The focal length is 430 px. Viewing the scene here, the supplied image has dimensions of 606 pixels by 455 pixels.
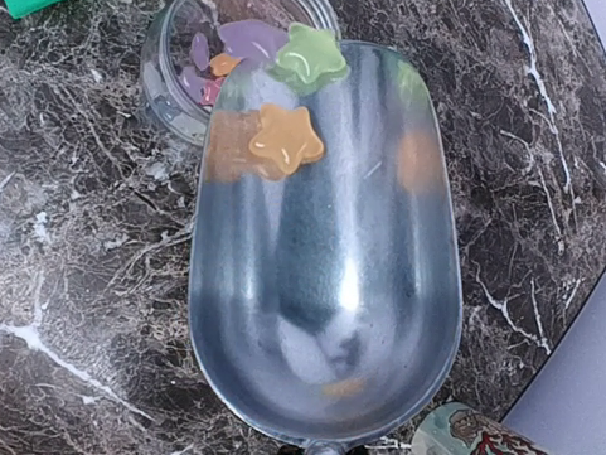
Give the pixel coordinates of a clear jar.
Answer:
[180,35]

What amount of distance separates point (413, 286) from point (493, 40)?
0.32 m

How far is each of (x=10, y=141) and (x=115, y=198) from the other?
0.07 metres

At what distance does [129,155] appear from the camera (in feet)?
0.79

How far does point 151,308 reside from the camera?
258mm

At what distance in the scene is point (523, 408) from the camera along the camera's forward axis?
463 millimetres

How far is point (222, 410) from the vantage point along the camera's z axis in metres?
0.29

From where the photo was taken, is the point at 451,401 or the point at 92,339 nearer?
the point at 92,339

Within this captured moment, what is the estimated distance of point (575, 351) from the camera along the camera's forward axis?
0.48 meters

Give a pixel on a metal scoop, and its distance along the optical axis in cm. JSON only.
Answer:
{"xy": [325, 269], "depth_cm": 9.8}

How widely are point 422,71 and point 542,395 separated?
42.7 centimetres

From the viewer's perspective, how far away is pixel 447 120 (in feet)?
1.05

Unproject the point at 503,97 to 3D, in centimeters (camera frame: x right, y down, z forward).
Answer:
(17.5, -11.6, 34.1)

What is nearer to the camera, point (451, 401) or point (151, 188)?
point (151, 188)

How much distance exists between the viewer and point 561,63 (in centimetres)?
36.8

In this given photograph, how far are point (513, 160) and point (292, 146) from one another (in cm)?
32.2

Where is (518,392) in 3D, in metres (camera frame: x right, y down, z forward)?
(0.242, 0.185, 0.419)

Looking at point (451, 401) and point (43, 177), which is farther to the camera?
point (451, 401)

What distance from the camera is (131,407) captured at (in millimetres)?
260
